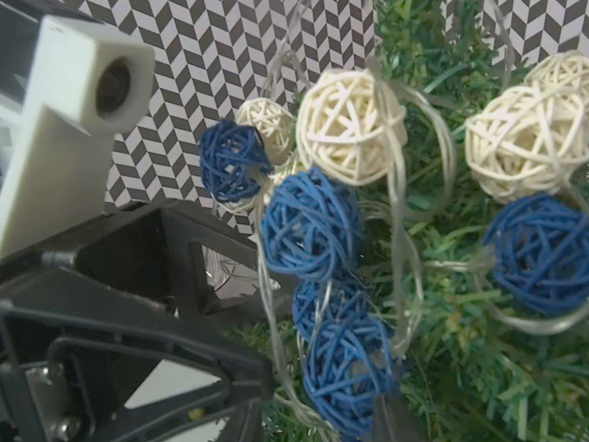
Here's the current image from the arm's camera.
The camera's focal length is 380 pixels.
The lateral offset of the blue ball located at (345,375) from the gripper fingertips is 13 mm right.
